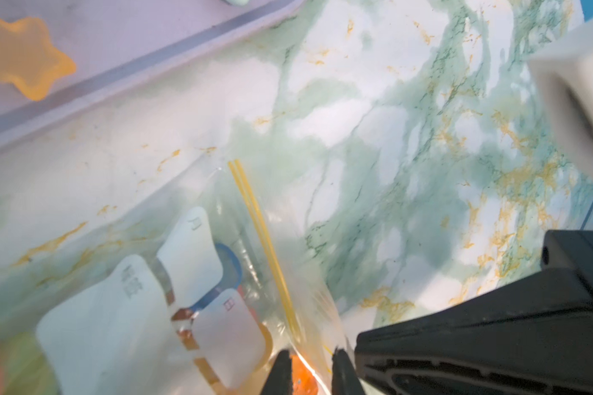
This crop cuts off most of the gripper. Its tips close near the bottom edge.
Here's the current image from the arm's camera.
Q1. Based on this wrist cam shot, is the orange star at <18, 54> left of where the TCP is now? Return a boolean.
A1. true

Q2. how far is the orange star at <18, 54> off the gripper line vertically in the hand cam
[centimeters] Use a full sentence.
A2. Looking through the wrist camera, the vertical separation between the gripper's forward line and the orange star at <18, 54> is 8.7 cm up.

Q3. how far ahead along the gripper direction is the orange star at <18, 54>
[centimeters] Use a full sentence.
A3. The forward distance from the fingertips along the approach axis to the orange star at <18, 54> is 2.4 cm.

